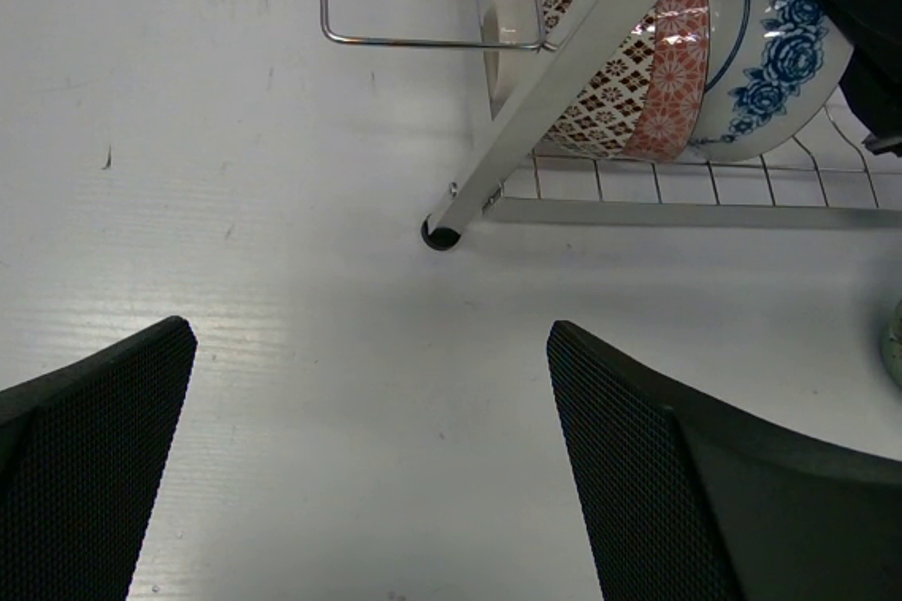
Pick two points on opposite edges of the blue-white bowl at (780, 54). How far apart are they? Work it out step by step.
Actual size ≈ 6.3 cm
Opposite edges: (710, 41), (849, 49)
Size in the image = √((849 − 710)² + (49 − 41)²) = 139 px
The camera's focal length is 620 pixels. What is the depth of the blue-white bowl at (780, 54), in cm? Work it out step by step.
Distance from the camera = focal length × actual size ÷ size in the image = 620 × 6.3 ÷ 139 = 28.1 cm
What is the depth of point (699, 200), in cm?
41.4
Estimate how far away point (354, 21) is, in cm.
40.3
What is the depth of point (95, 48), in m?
0.365
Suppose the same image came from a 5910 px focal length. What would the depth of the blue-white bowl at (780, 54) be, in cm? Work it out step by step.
Distance from the camera = focal length × actual size ÷ size in the image = 5910 × 6.3 ÷ 139 = 267.9 cm
